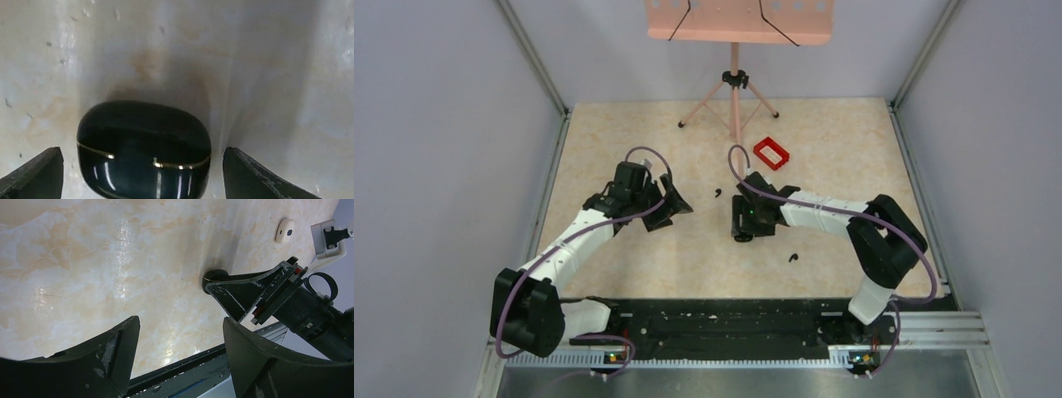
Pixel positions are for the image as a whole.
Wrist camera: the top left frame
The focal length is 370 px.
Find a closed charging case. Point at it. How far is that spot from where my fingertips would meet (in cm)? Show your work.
Where the fingertips would meet: pixel (142, 154), depth ≈ 14.9 cm
Closed charging case: pixel (143, 155), depth ≈ 13.5 cm
Forward = object depth - fingertip depth = 13.5 - 14.9 = -1.4 cm
Right of the fingertips ≈ 0.1 cm
Down from the fingertips ≈ -0.2 cm
Straight-line distance = √(forward² + right² + down²) = √((-1.4)² + 0.1² + (-0.2)²) = 1.4 cm
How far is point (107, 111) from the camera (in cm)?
14.3
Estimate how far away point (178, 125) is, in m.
0.137
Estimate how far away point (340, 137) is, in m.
0.136
